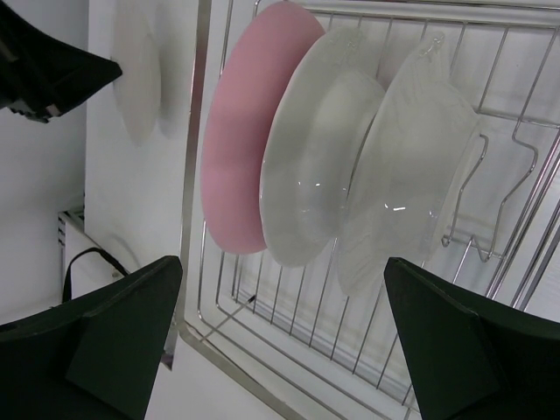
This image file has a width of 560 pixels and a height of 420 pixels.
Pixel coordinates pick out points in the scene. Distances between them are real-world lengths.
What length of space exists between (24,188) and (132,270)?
31.6cm

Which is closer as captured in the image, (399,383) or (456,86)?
(456,86)

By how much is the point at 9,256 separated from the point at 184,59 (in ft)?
2.13

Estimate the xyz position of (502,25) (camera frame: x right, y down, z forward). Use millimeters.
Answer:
(170, -149, 268)

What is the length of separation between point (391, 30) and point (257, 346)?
43.2cm

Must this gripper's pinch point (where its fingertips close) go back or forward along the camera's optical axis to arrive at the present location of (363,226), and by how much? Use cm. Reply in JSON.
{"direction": "forward", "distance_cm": 3.3}

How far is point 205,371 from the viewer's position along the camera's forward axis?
23.19 inches

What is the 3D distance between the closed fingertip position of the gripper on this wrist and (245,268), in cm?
34.5

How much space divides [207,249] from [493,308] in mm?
469

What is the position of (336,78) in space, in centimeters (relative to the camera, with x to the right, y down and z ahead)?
(3.1, -8.5, 21.4)

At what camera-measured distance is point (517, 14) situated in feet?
0.86

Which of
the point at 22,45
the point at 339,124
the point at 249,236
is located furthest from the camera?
the point at 22,45

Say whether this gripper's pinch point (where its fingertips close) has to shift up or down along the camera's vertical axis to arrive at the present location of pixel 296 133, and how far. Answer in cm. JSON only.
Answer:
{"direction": "up", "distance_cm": 6.9}

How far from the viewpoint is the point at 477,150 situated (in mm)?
296

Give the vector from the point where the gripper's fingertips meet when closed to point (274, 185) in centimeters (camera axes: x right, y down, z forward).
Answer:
(-0.4, -3.8, 5.5)

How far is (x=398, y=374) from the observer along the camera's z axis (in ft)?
1.25

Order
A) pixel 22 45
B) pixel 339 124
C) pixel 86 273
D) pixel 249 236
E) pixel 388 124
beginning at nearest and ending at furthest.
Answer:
pixel 388 124 < pixel 339 124 < pixel 249 236 < pixel 22 45 < pixel 86 273

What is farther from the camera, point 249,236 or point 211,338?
point 211,338

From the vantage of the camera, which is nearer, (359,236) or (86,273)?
(359,236)

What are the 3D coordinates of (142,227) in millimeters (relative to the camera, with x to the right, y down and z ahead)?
(-257, 23, 612)

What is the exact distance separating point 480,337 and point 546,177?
0.26 meters

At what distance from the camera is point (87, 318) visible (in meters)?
0.08

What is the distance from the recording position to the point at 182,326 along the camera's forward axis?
0.43m

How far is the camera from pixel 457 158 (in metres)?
0.19

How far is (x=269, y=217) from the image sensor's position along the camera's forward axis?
8.34 inches

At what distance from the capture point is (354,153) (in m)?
0.21

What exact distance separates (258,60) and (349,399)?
0.41m
